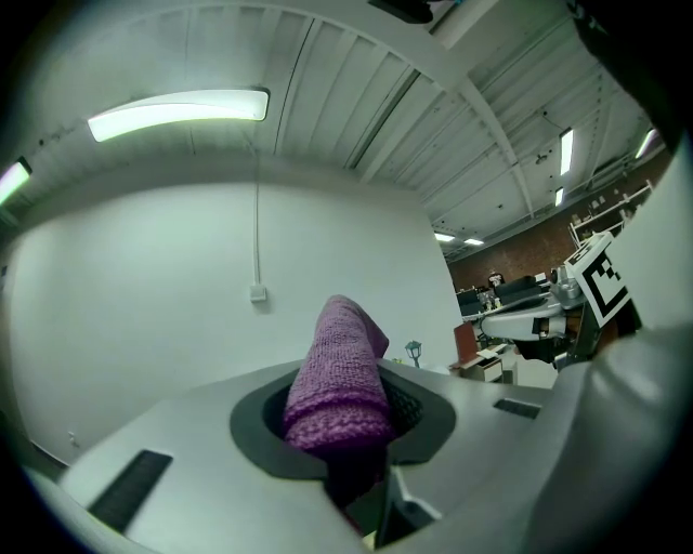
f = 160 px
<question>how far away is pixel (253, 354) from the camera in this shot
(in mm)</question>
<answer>732 mm</answer>
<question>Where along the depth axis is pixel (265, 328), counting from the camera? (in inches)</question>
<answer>31.4 in</answer>
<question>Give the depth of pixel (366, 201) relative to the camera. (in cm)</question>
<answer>142.5 cm</answer>
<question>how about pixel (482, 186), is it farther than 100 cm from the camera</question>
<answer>Yes</answer>
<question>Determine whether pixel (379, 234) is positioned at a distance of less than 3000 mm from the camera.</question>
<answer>Yes</answer>
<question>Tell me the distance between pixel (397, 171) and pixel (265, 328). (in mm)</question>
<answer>2020 mm</answer>
